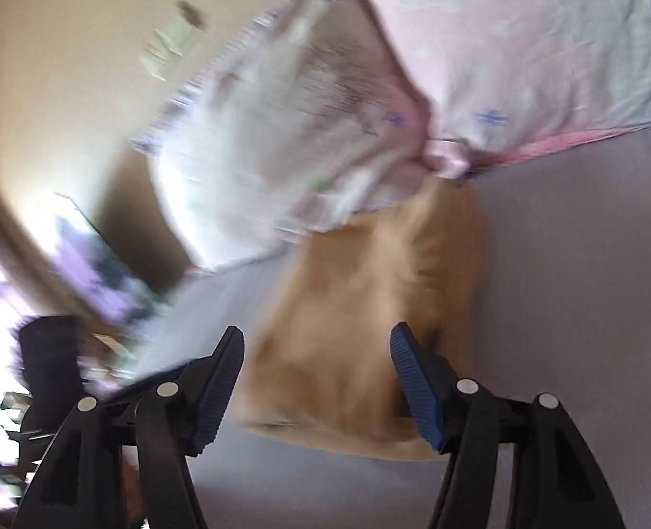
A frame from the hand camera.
> Which object, the spot at [365, 425] or the spot at [195, 418], has more distance to the camera? Format: JSON
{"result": "spot at [365, 425]"}
> Need the camera-distance difference: the spot at [197, 171] minus the spot at [363, 171]. Give it in inches. Format: JSON
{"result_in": 3.5}
> does the spot at [332, 208] sit further than 8 in away from the lens
Format: JSON
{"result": true}
> Estimate depth: the spot at [419, 28]. Give it in inches. Format: JSON
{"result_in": 9.4}
> Depth reading at the spot at [343, 52], in inches? Format: JSON
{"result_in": 11.6}
> Say how far the spot at [343, 52] is from the spot at [419, 28]. Give it in inches. Format: JSON
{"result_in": 4.0}
